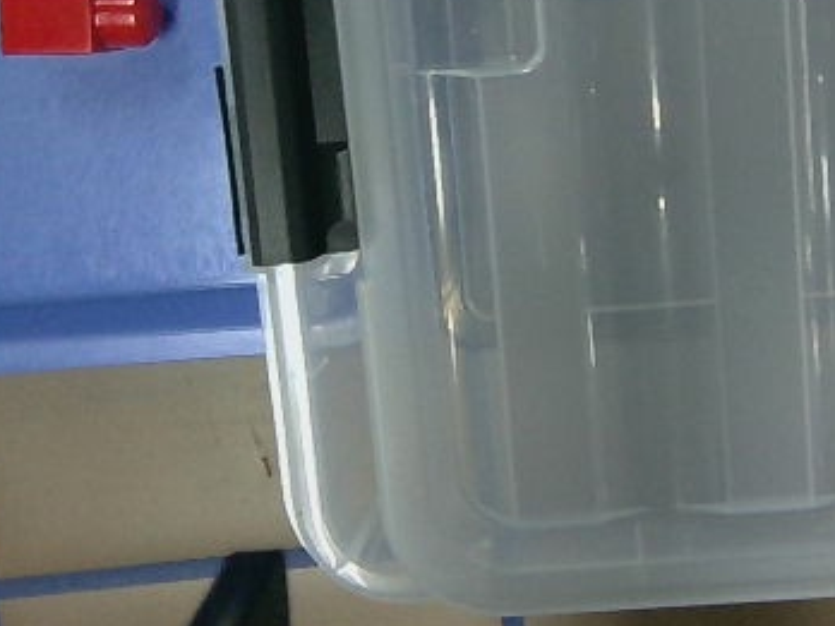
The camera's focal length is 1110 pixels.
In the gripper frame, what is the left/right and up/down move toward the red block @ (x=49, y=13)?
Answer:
0.211 m to the left and 0.086 m up
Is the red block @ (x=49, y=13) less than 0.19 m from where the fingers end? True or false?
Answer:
false
